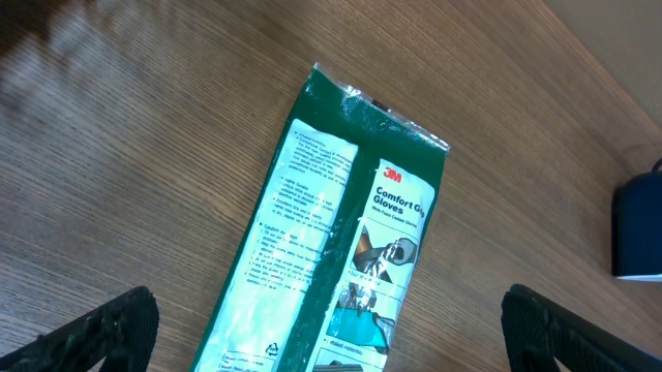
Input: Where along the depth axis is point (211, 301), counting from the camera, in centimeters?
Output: 21.3cm
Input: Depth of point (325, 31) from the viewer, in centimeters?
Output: 26.5cm
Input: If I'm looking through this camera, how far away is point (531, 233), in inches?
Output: 12.9in
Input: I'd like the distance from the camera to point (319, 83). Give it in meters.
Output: 0.253m
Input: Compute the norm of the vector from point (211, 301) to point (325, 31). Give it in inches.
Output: 8.5in
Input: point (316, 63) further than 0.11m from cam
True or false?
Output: true
